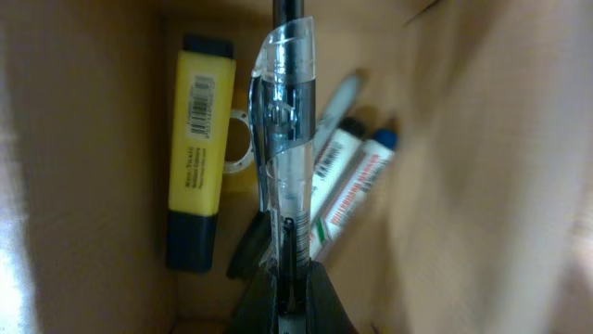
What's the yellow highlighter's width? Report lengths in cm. 2.4
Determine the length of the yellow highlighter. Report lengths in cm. 11.5
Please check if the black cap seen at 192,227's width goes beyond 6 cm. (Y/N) N
